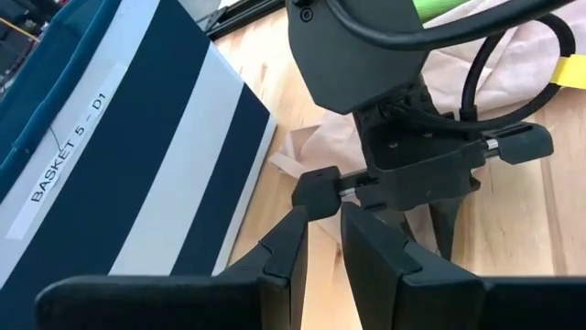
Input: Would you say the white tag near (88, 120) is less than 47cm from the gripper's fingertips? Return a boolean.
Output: true
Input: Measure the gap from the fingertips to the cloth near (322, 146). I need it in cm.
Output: 27.0cm
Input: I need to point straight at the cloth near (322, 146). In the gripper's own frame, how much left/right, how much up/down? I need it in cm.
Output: right: 2.3cm, then down: 4.6cm
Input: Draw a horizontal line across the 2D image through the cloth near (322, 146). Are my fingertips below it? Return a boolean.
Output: true
